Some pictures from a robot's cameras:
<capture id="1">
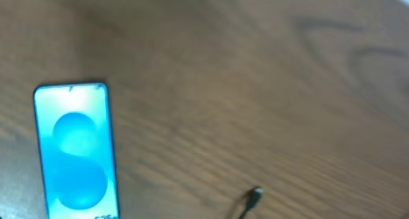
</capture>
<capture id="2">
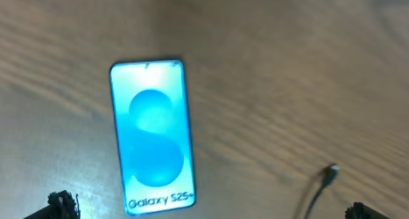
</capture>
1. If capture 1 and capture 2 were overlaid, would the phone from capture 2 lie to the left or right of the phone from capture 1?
Right.
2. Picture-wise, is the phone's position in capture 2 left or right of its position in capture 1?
Right.
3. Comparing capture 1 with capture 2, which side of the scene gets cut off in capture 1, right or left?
Left.
